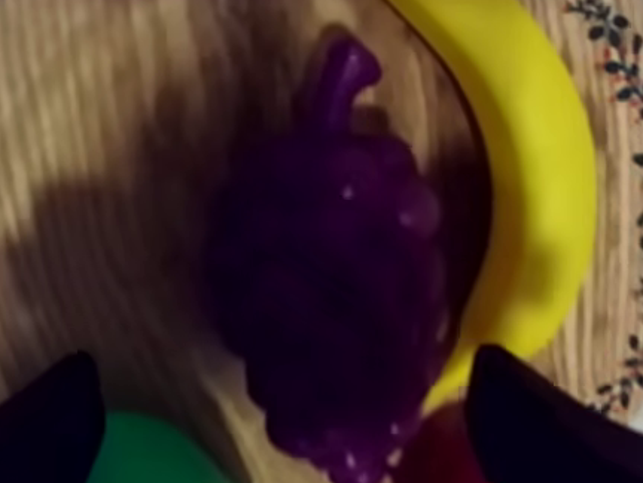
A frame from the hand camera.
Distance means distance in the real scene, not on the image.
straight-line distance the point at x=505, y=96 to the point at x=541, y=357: 10.4cm
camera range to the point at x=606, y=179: 18.5cm
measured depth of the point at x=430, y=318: 13.9cm
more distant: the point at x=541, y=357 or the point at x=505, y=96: The point at x=541, y=357
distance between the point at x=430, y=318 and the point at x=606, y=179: 9.5cm
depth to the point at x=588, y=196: 15.0cm
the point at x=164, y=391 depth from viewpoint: 17.7cm
